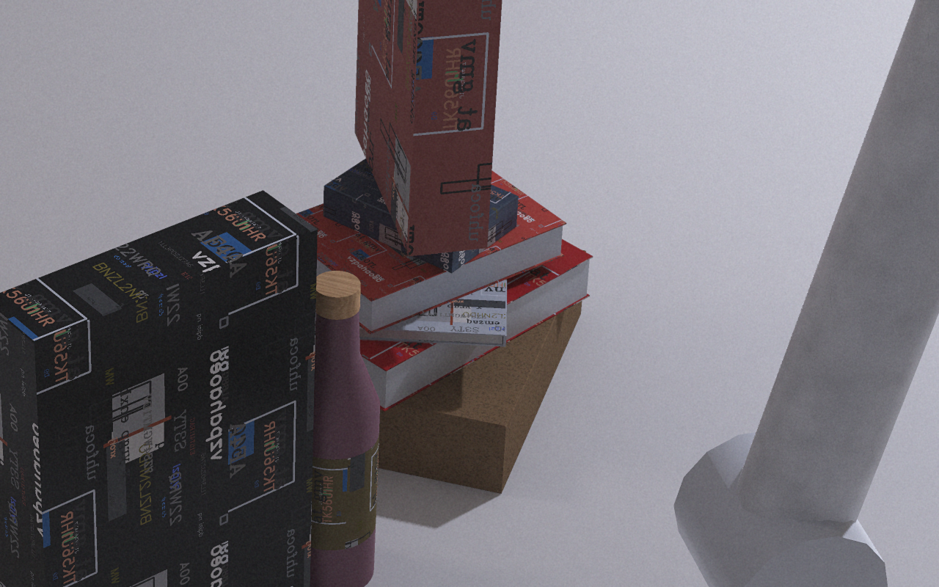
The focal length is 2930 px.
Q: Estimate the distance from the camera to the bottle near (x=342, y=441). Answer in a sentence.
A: The picture puts the bottle near (x=342, y=441) at a depth of 1.88m.
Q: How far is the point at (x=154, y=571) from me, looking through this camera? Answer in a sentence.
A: Along the camera's viewing axis, the point at (x=154, y=571) is 1.82m out.
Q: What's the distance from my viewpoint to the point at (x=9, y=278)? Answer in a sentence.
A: Measured from the camera, the point at (x=9, y=278) is 2.24m away.
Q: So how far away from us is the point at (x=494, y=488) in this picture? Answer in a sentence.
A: In camera coordinates, the point at (x=494, y=488) has a depth of 2.05m.
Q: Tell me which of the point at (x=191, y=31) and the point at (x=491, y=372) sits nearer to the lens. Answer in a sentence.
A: From the camera's viewpoint, the closer of the point at (x=191, y=31) and the point at (x=491, y=372) is the point at (x=491, y=372).
